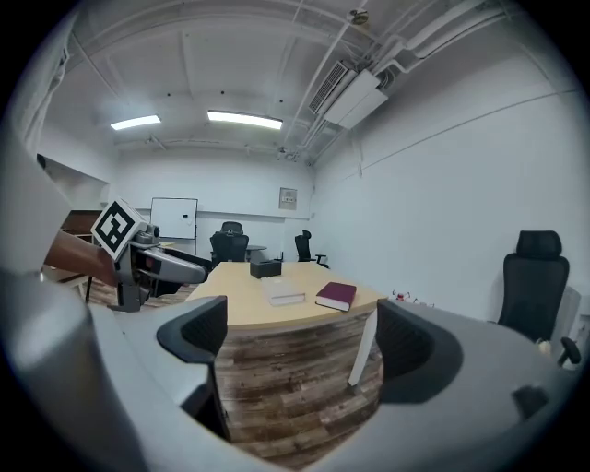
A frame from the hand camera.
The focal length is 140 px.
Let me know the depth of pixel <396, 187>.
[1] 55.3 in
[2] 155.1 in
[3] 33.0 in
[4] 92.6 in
1
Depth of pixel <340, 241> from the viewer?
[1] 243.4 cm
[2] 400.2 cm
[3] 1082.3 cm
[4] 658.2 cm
1
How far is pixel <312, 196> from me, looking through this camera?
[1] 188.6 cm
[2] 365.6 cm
2
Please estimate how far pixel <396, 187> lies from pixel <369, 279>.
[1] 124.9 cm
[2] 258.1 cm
1
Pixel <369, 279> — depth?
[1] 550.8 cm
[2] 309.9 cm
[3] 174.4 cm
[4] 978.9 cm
3
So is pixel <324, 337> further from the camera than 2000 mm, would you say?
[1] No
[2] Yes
1
